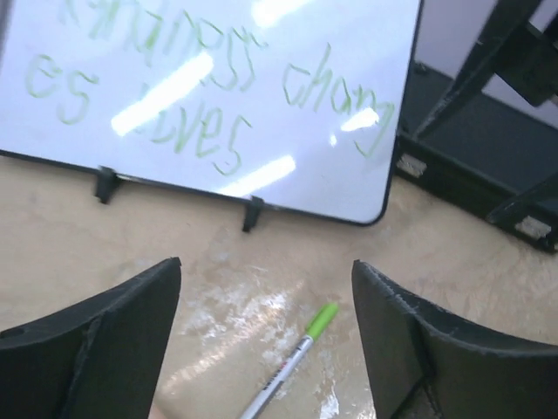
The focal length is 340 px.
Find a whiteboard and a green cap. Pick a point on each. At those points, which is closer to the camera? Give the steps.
Whiteboard: pixel (268, 99), depth ≈ 35.4 cm
Green cap: pixel (316, 326), depth ≈ 32.1 cm
Compare the depths: 32.1 < 35.4
Closer: green cap
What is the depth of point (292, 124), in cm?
35.7
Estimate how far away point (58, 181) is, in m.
0.351
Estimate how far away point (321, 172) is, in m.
0.360
